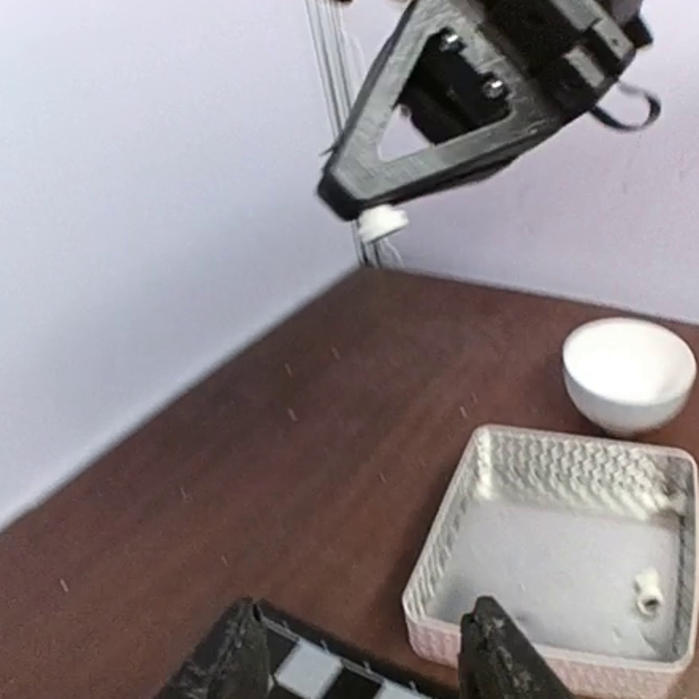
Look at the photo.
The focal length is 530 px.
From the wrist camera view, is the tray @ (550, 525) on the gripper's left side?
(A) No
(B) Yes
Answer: (A)
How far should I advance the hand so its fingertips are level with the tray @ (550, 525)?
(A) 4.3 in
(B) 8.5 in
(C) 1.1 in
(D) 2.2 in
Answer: (B)
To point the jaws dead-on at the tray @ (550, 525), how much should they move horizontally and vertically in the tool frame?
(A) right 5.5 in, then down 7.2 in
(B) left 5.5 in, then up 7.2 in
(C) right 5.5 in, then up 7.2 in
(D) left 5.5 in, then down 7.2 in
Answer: (A)
